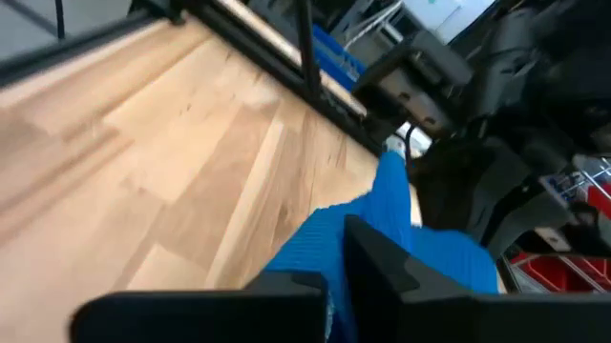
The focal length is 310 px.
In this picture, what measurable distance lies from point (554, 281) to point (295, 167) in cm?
332.6

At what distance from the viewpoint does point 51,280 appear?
0.168 meters

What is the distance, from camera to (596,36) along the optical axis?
0.166 meters

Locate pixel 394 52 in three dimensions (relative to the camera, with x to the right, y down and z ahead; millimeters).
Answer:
(42, -58, 149)

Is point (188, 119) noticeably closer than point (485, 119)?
No

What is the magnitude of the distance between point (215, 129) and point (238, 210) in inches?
3.90

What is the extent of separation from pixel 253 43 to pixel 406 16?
138.02 inches

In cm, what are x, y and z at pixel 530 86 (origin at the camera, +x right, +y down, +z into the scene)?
(11.5, -4.5, 15.8)

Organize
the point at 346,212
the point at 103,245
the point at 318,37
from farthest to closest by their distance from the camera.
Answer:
the point at 318,37, the point at 103,245, the point at 346,212

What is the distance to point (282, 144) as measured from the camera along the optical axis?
1.285 ft

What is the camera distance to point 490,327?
3.6cm

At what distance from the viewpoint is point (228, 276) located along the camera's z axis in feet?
0.776

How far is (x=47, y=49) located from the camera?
0.834 feet

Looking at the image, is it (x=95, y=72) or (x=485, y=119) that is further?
(x=95, y=72)

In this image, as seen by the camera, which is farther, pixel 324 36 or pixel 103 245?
pixel 324 36

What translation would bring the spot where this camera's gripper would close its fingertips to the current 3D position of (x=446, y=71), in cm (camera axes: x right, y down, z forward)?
(5.2, -6.4, 2.9)

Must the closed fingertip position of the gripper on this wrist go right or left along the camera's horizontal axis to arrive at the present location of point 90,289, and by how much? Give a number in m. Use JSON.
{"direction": "left", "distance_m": 0.136}

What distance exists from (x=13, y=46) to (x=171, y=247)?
1.462 meters

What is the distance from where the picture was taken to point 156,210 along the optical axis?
9.11 inches

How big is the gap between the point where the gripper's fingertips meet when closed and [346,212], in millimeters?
6

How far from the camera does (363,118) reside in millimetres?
557

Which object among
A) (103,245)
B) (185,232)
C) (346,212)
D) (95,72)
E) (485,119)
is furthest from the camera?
(95,72)

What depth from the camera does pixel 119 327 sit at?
35mm

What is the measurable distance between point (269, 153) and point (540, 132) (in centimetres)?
26.5

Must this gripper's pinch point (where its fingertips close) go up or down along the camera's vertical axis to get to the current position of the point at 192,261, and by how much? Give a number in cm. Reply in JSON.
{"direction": "down", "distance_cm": 4.6}

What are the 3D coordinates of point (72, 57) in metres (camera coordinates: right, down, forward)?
(-0.205, -0.100, 0.266)

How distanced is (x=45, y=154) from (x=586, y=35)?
337 mm
